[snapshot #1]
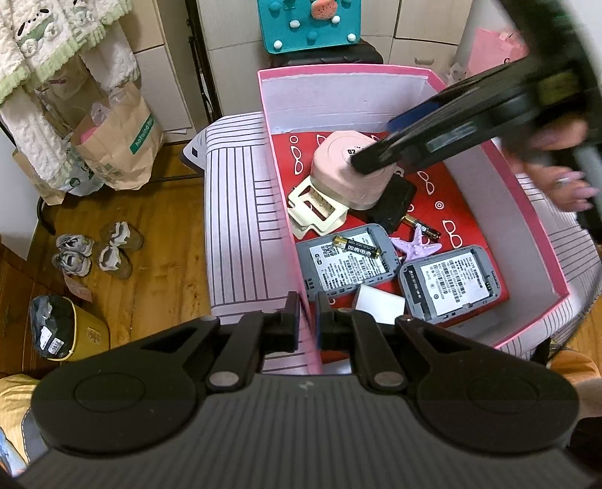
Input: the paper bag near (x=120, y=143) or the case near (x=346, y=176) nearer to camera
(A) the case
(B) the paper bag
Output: A
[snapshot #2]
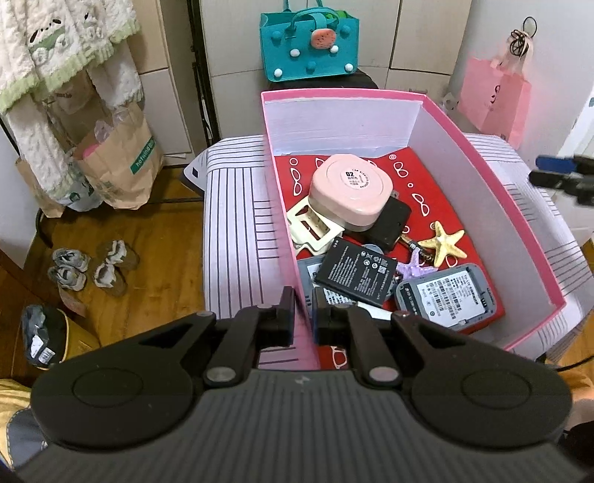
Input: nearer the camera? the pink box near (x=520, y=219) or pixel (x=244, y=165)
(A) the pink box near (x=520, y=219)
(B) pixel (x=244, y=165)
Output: A
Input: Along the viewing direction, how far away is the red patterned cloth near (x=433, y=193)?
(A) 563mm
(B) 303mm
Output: B
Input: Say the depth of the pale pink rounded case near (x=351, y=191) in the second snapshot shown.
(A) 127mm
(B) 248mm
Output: B
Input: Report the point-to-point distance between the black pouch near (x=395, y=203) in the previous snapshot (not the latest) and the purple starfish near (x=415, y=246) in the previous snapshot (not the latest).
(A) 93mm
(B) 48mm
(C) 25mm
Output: B
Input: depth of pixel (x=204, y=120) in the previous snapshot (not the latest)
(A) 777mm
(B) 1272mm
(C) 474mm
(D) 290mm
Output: B
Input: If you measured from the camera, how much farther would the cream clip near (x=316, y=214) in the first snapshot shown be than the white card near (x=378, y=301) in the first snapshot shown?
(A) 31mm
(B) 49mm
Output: B
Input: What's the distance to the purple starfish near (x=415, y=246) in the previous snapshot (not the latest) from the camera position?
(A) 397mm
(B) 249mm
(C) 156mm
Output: B
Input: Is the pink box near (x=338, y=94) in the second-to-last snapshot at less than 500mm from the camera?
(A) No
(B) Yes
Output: B
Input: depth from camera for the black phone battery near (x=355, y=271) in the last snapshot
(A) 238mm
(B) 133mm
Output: A
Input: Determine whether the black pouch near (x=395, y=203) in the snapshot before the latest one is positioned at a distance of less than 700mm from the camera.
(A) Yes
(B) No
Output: A
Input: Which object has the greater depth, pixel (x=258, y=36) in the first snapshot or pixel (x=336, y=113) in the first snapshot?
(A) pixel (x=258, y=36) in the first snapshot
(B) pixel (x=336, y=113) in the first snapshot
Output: A
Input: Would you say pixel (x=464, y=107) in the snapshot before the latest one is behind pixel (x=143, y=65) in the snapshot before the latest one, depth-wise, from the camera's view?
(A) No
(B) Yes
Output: A
